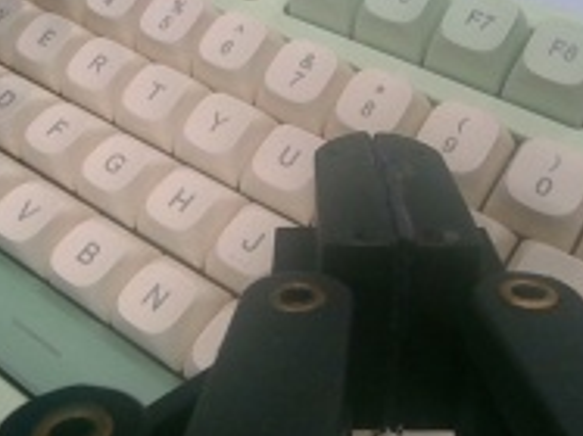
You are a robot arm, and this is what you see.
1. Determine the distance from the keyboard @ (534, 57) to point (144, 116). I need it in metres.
Around 0.084 m
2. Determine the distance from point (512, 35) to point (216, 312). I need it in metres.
Around 0.081 m
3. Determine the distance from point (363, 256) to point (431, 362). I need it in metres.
Around 0.014 m
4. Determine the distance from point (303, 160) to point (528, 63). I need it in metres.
Around 0.049 m
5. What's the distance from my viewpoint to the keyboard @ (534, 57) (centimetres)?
Around 13.2 cm
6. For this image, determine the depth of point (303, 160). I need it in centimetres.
Around 13.7 cm
